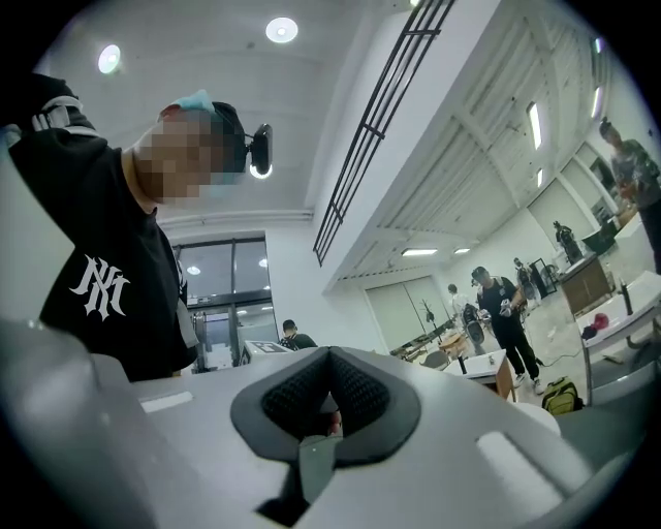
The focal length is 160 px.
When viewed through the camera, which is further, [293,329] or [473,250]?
[473,250]

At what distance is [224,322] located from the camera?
3.081m

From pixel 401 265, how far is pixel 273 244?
3.880 metres

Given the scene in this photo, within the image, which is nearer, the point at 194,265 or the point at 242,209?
the point at 194,265

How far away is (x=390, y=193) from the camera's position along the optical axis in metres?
1.554

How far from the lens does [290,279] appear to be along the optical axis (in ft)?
12.407

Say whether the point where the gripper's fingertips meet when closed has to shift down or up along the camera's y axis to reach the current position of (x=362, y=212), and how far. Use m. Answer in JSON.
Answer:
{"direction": "up", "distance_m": 0.816}

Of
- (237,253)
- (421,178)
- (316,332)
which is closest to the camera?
(421,178)

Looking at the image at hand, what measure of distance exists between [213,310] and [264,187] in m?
3.491

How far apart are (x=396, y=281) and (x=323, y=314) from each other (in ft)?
8.744

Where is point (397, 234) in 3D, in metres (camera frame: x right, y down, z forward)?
(1.203, -0.643, 2.619)

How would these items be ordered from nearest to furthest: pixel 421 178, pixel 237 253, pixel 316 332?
pixel 421 178 → pixel 316 332 → pixel 237 253

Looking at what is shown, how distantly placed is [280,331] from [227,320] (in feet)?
4.262

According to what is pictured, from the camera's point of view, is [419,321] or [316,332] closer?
[316,332]

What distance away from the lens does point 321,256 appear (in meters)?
4.071

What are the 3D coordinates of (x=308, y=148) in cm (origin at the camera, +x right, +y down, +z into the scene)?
(-52.7, -299.9, 325.3)

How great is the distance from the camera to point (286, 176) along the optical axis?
12.517 feet

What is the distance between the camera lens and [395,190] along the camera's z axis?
1530 mm

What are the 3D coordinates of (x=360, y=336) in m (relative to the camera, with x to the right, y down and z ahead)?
(0.752, 1.598, 3.555)

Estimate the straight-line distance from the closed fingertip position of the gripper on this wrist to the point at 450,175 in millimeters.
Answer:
2824

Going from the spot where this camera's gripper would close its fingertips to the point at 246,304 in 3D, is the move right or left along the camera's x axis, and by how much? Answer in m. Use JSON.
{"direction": "left", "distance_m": 1.972}

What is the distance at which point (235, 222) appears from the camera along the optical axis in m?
4.028

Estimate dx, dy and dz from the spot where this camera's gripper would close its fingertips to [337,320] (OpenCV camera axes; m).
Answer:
(0.184, 1.152, 3.488)

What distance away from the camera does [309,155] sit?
343.9 cm

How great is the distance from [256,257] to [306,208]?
6.812ft

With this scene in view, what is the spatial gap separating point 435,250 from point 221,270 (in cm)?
534.5

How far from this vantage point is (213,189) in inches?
132.50
